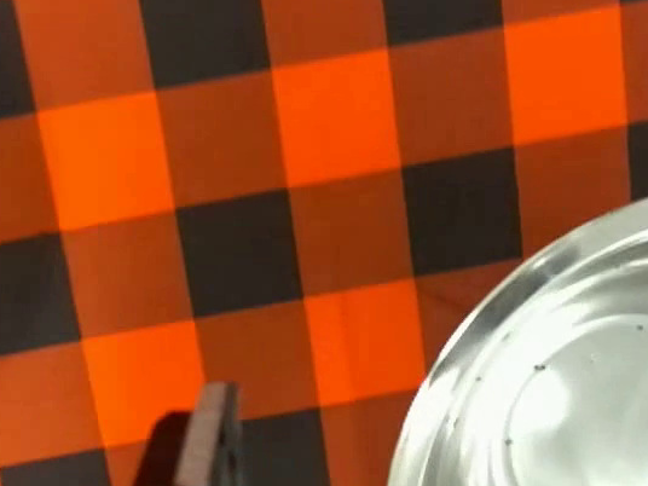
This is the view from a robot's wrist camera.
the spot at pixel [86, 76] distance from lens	30 centimetres
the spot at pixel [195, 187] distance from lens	31 centimetres
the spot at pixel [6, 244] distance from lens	31 centimetres
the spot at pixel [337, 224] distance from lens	31 centimetres
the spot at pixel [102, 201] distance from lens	31 centimetres
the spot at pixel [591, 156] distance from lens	32 centimetres
